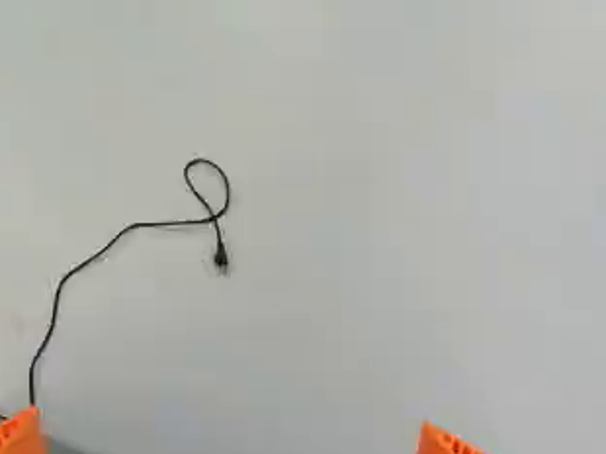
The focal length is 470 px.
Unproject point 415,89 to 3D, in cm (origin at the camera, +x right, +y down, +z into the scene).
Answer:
(24.3, -29.3, 117.8)

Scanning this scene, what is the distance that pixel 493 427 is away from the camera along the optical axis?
0.808 metres

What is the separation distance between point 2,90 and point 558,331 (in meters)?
1.411

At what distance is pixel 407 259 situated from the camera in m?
0.972

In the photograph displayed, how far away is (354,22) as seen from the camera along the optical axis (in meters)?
1.284

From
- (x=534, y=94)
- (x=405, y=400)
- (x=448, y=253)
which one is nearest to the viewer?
(x=405, y=400)

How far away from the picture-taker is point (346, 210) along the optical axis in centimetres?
103.1

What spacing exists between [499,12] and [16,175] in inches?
47.34

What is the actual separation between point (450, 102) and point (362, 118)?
0.190 m

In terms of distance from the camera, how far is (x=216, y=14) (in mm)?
1322

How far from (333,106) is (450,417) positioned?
720 mm

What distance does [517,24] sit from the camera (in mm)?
1258

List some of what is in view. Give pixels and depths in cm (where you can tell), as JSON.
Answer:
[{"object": "black cord", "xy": [104, 245]}, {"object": "floor", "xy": [413, 231], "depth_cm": 100.2}]

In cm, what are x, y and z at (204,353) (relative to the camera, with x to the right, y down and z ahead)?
(-19.2, 24.7, 88.1)

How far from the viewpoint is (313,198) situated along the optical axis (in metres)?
1.046

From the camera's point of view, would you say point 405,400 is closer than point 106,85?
Yes

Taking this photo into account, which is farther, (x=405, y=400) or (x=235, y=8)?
(x=235, y=8)

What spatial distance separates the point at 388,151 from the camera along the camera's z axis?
109.9 centimetres
